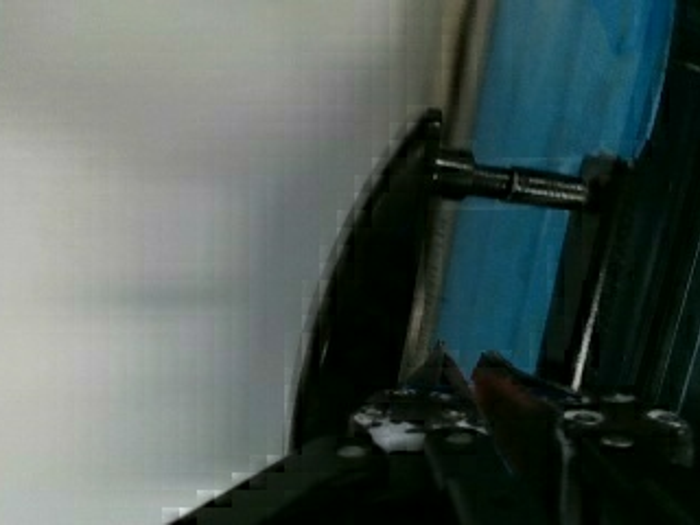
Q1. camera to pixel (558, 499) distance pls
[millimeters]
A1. Roughly 118 millimeters from the viewpoint.

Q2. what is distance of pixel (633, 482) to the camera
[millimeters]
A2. 92 millimeters or so.

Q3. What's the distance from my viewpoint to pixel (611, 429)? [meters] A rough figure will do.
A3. 0.11 meters or so.

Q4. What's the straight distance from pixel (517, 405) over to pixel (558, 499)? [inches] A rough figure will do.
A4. Somewhere around 1 inch.

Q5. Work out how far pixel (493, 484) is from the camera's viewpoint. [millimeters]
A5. I'd estimate 88 millimeters.

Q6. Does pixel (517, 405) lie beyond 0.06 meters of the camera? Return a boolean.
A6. true

